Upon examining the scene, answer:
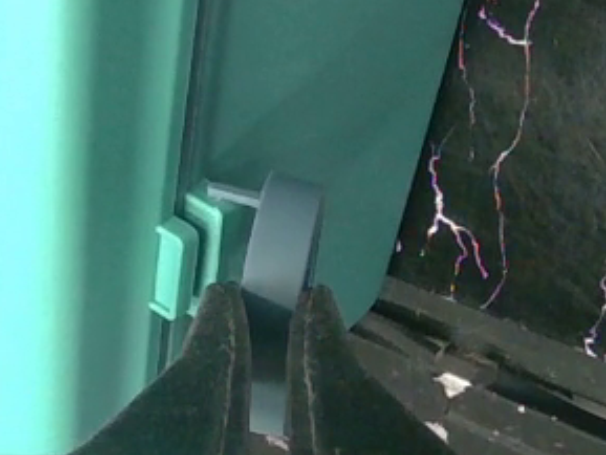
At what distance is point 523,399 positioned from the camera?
0.305 metres

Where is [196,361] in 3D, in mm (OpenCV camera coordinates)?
(-13, 16, 108)

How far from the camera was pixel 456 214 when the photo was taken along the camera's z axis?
28.5 centimetres

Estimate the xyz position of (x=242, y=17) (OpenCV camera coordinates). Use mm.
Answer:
(-11, -36, 156)

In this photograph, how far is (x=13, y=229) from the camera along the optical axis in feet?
0.496

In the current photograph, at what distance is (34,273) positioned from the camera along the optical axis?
0.153 meters

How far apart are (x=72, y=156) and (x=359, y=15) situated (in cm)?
7.9

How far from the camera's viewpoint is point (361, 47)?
0.199 metres

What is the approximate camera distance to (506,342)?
0.296 m

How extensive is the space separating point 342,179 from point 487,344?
0.352 ft

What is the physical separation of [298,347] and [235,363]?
0.034 ft

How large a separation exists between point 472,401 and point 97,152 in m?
0.210

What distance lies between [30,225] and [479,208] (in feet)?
0.539

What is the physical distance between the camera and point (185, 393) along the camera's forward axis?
98 millimetres

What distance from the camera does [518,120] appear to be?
259 mm

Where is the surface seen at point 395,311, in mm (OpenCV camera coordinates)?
(32, 29, 320)

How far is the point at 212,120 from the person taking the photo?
6.37 inches
